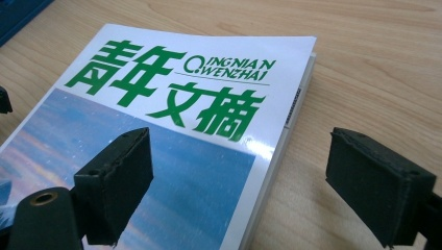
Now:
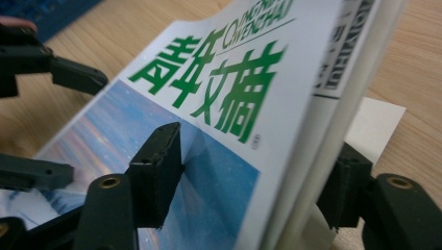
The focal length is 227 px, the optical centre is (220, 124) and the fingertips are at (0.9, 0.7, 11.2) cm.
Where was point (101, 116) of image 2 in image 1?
[40, 125]
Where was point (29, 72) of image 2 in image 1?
out of view
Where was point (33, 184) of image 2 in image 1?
out of view
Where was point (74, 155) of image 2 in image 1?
[14, 169]
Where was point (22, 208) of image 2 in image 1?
out of view
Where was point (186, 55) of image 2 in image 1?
[125, 58]
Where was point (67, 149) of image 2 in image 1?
[6, 165]
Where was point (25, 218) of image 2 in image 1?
out of view
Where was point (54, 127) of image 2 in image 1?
out of view
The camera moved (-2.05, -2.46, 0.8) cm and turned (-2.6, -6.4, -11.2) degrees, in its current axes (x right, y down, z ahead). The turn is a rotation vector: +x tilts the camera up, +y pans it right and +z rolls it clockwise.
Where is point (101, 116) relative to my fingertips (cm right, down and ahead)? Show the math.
Same point in image 1: (40, 125)
Lens distortion: small
Without the rotation = (40, 125) rotated by (2.6, 6.4, 11.2) degrees = (81, 85)
Parallax in y = 85 − 116 = -31 px
Pixels from centre = 85 − 124 = -39 px
Depth = (focal length × move down − pixels from centre × move ahead) ÷ parallax = (227 × (-2.46) − (-39) × 0.8) ÷ (-31) = (-558.42 − (-31.2)) ÷ (-31) = -527.22 ÷ (-31) = 17.0 cm
Right of the camera = (x − centre x) × depth ÷ focal length = (101 − 220) × 17.0 ÷ 227 = -8.9 cm
Down from the camera = (y − centre y) × depth ÷ focal length = (116 − 124) × 17.0 ÷ 227 = -0.6 cm
From the fingertips = (right, down, depth) − fingertips = (-8.9, -0.6, 17.0) − (0.9, 0.7, 11.2) = (-9.8, -1.3, 5.8) cm
If I closed now, would that point be between the fingertips? no
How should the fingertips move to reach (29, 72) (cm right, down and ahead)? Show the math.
Same point in image 1: out of view, so can't triangulate
Estimated depth ≈ 16.8 cm
Right of the camera ≈ -14.3 cm
Down from the camera ≈ -3.9 cm
From the fingertips = (right, down, depth) − fingertips = (-14.3, -3.9, 16.8) − (0.9, 0.7, 11.2) = (-15.2, -4.6, 5.6) cm
If I closed now, would that point be between the fingertips? no
